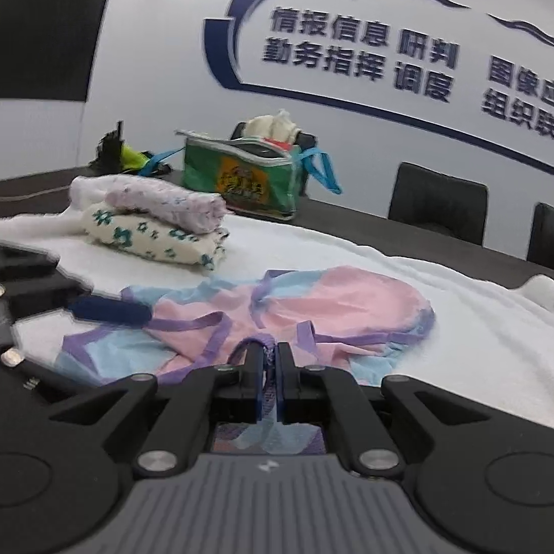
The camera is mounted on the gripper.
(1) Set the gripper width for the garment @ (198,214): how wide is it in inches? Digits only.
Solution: 2.0
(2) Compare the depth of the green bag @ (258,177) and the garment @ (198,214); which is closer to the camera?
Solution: garment
